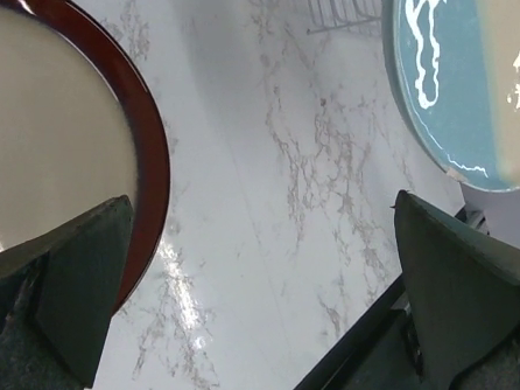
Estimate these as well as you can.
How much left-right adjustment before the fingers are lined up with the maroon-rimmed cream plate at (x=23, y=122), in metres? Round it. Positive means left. +0.14
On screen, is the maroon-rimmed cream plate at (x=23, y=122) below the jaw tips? no
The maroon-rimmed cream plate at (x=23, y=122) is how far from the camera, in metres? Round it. 0.26
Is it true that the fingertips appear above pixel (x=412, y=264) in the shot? yes
